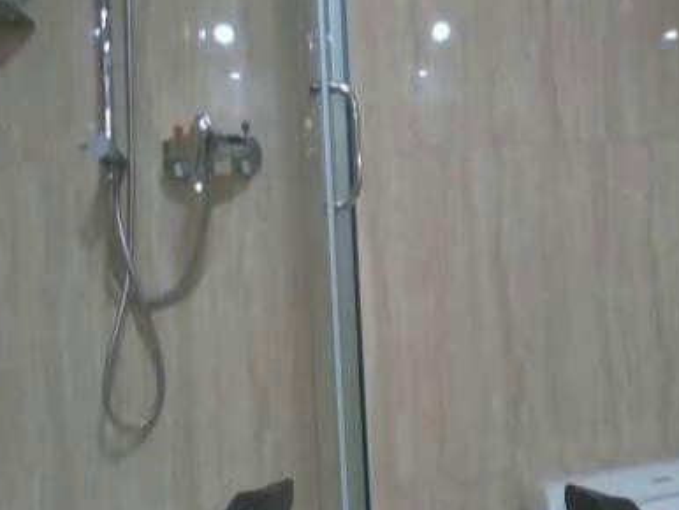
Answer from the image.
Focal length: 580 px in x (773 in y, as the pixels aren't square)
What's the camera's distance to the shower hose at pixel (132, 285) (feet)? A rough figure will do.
4 feet.
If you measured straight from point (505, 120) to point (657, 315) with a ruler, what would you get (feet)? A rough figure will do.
2 feet.
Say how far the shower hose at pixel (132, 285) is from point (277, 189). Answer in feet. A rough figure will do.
1 foot.
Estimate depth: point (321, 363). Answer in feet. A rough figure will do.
4 feet.
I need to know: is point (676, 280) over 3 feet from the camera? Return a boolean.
True
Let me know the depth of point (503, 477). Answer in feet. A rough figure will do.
4 feet.
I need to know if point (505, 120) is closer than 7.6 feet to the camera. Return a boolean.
True
